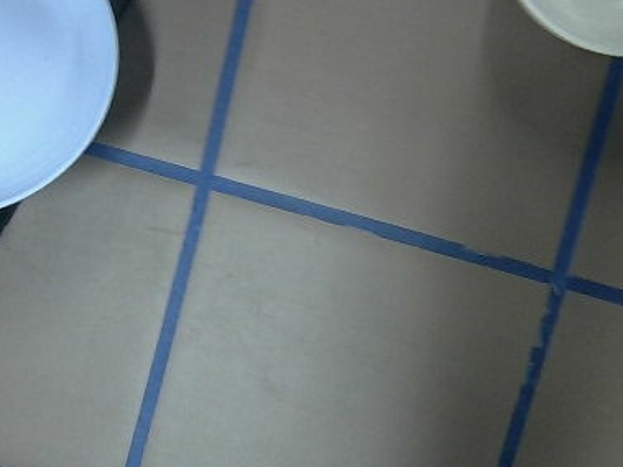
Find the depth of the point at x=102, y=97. 0.449 m
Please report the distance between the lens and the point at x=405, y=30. 0.473 m
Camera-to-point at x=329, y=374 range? 0.503 m
